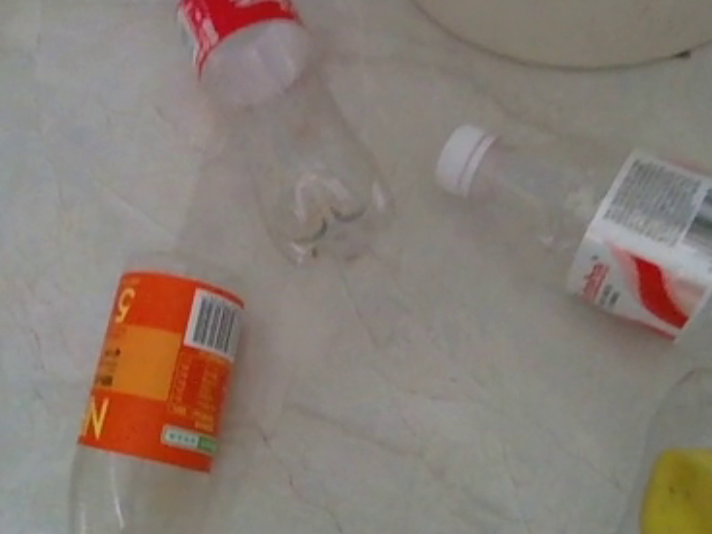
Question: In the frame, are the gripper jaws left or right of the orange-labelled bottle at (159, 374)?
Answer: Right

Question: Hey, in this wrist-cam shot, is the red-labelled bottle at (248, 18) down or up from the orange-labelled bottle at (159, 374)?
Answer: Up

